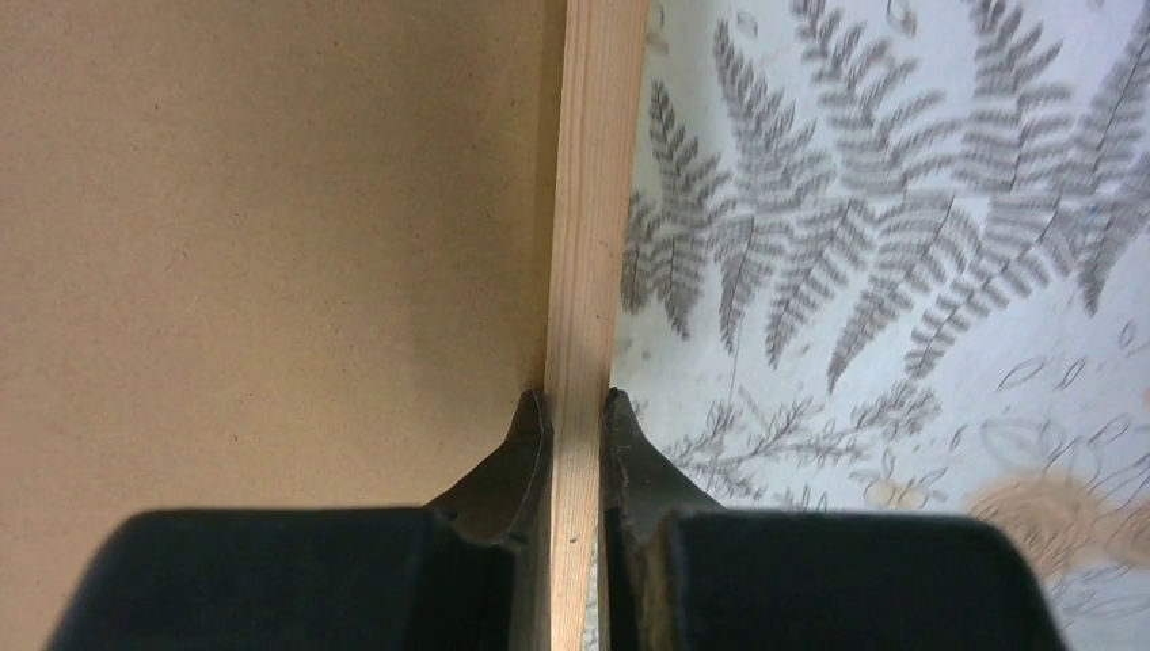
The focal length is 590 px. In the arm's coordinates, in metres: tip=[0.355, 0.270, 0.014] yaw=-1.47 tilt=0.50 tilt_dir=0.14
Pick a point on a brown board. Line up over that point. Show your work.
Brown board: pixel (271, 204)
Spot straight below the gripper: (578, 390)
Error right in the picture ≈ -0.071 m
Error up in the picture ≈ 0.050 m
Picture right, in the arm's axes = (cos(yaw), sin(yaw)) = (cos(-1.47), sin(-1.47)) = (0.101, -0.995)
Picture up, in the arm's axes = (-sin(yaw), cos(yaw)) = (0.995, 0.101)
Move = error right × picture right + error up × picture up = -0.071 × (0.101, -0.995) + 0.050 × (0.995, 0.101) = (0.043, 0.076) m
New position = tip + move = (0.355, 0.270) + (0.043, 0.076) = (0.398, 0.346) m
Length of the move = √(0.043² + 0.076²) = 0.087 m
Already lined up (within 0.02 m)? 0.087 ≥ 0.02, so no
